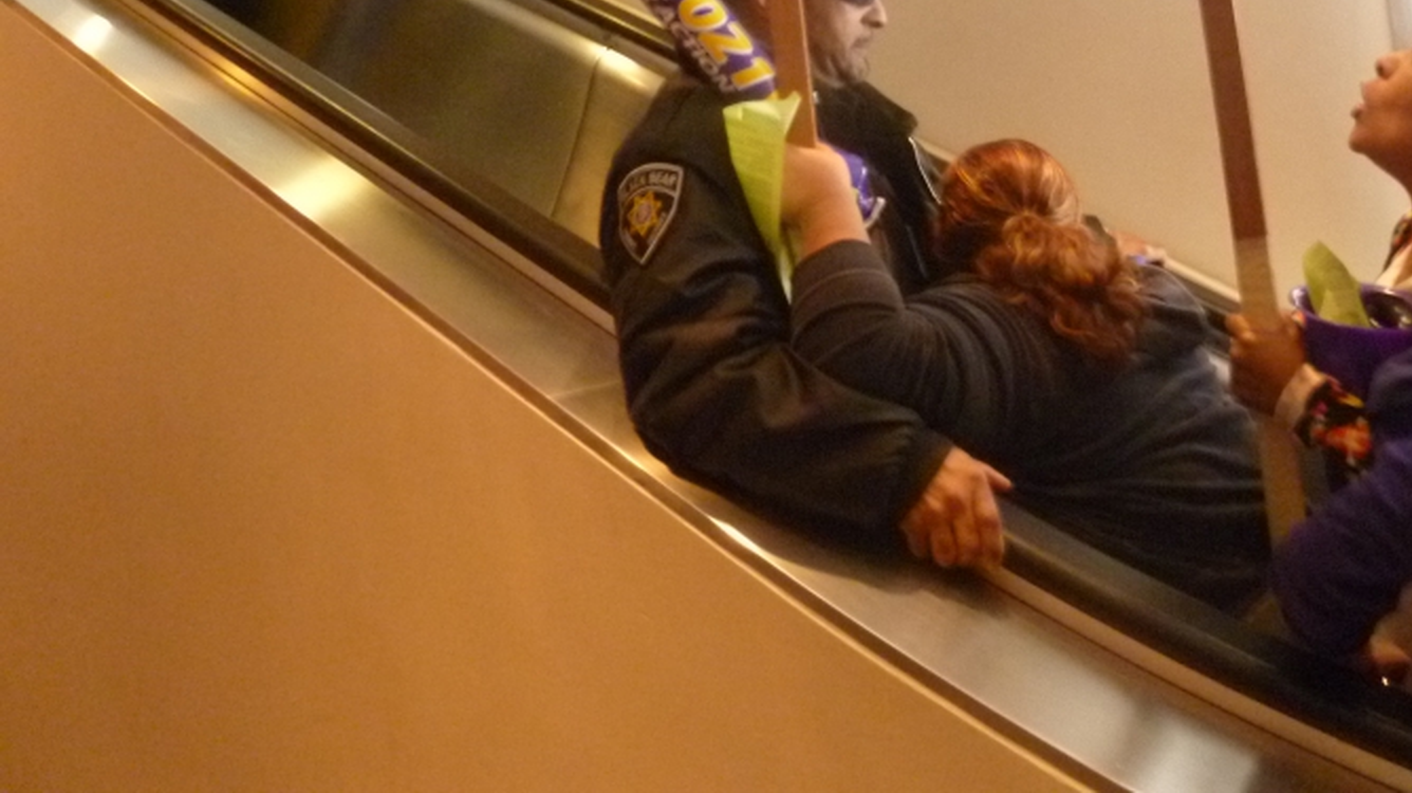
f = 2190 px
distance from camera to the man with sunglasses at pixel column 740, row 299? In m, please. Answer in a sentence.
The range from the camera to the man with sunglasses at pixel column 740, row 299 is 2.46 m.

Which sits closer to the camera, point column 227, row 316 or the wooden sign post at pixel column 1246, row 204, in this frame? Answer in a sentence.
Looking at point column 227, row 316 and the wooden sign post at pixel column 1246, row 204, the camera sits closer to the wooden sign post at pixel column 1246, row 204.

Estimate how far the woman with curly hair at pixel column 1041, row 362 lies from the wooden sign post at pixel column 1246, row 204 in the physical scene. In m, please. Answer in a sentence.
The direct distance between the wooden sign post at pixel column 1246, row 204 and the woman with curly hair at pixel column 1041, row 362 works out to 0.32 m.

